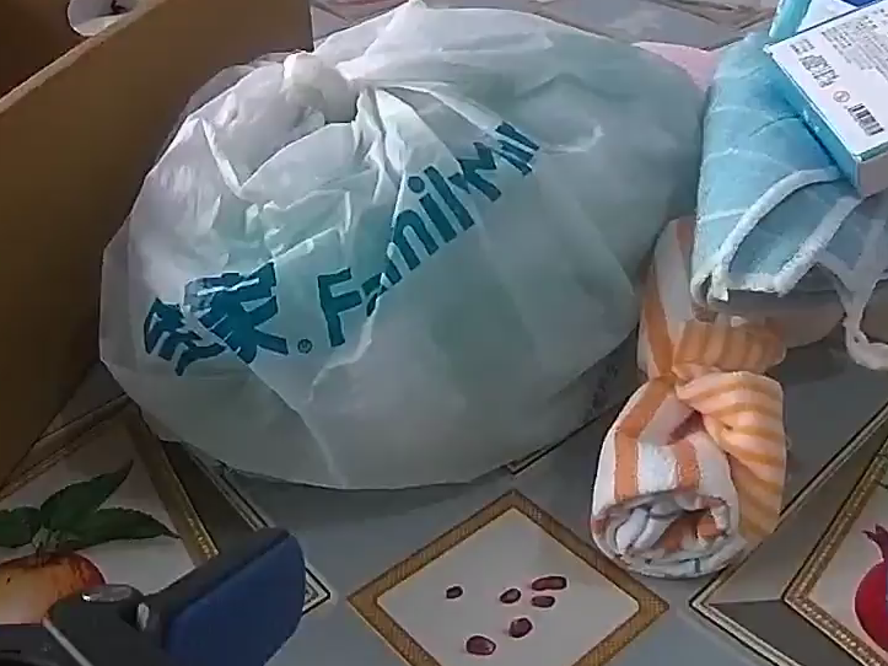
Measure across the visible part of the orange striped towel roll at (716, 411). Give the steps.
Actual size ≈ 4.6 cm
Edge pixels: (635, 390), (783, 430)
Apparent size = √((783 - 635)² + (430 - 390)²) = 153 px
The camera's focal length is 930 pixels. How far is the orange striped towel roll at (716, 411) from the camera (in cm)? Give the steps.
Distance from the camera = focal length × actual size / apparent size = 930 × 4.6 / 153 = 28.0 cm
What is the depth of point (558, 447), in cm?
32.1
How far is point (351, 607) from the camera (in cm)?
26.7
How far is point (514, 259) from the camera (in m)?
0.288
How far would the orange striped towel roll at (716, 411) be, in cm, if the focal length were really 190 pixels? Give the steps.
Distance from the camera = focal length × actual size / apparent size = 190 × 4.6 / 153 = 5.7 cm
